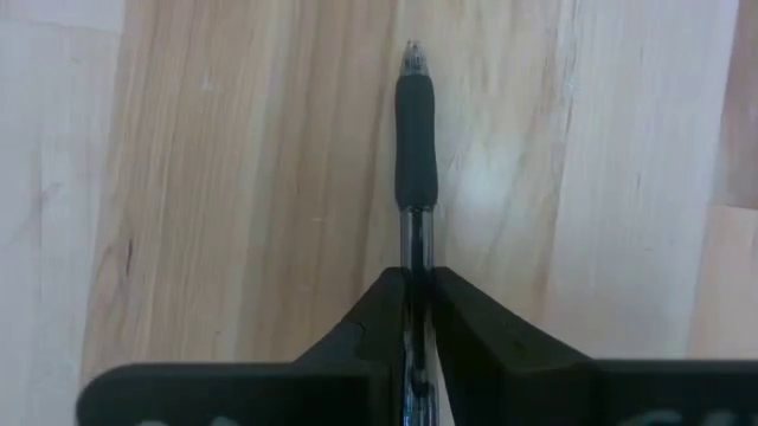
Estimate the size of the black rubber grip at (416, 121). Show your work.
Actual size ≈ 3.3 cm
Opposite edges: (416, 75), (416, 207)
Apparent size = 207 - 75 = 132 px
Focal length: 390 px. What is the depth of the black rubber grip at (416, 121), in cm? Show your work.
Depth = focal length * actual size / apparent size = 390 * 3.3 / 132 = 9.8 cm
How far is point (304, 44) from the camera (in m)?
0.099
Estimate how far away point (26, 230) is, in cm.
10.0
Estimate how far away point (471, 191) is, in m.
0.102
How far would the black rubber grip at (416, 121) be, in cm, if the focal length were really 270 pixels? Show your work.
Depth = focal length * actual size / apparent size = 270 * 3.3 / 132 = 6.8 cm
